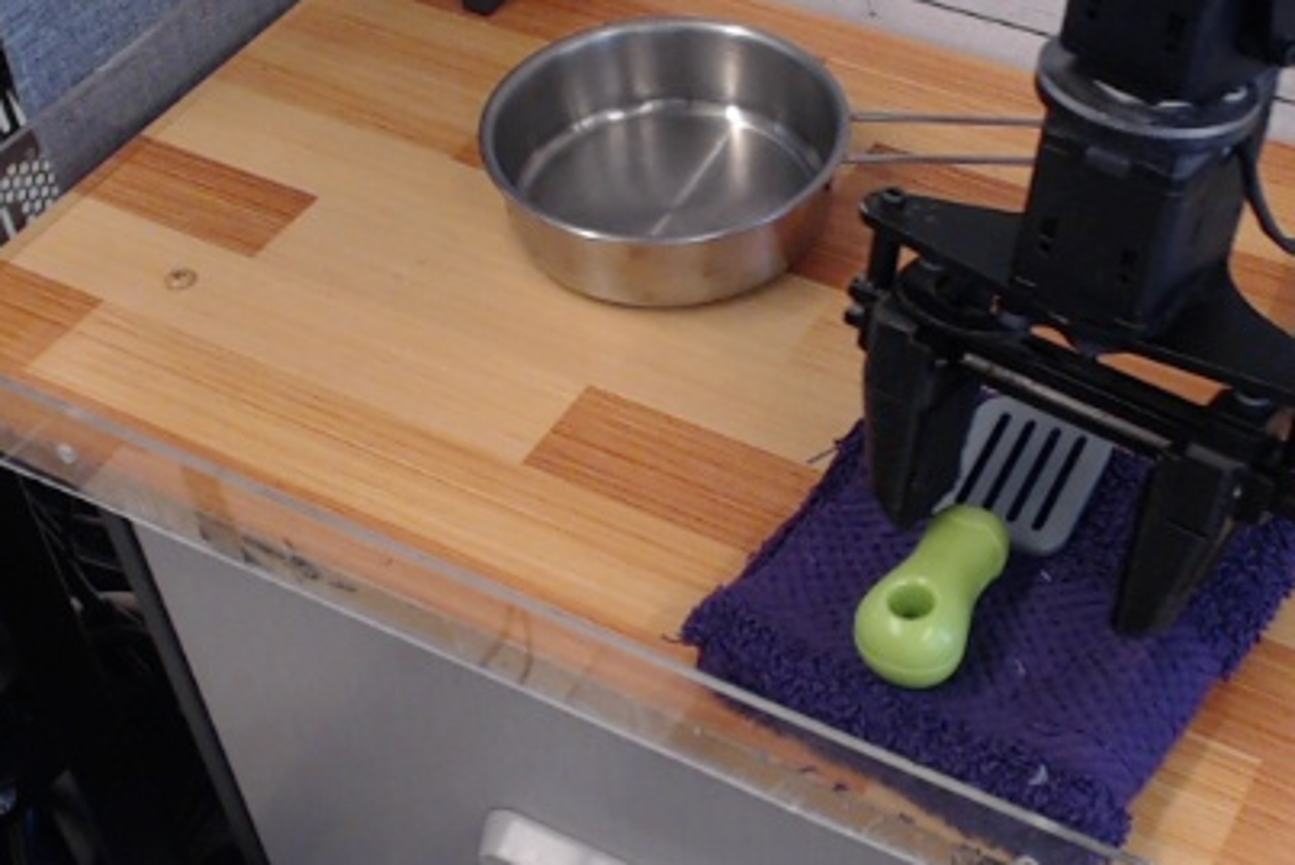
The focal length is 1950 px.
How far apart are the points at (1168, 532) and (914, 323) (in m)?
0.063
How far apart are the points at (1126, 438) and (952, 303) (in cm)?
4.5
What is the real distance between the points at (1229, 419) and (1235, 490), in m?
0.013
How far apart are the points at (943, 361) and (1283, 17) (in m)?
0.098
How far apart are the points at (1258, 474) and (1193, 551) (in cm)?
1.9
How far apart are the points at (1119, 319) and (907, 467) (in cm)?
6.2
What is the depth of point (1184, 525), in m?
0.367
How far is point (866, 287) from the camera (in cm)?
39.7
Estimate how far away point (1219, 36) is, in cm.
32.7
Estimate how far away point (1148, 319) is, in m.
0.357
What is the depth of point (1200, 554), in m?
0.368
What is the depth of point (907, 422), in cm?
39.3
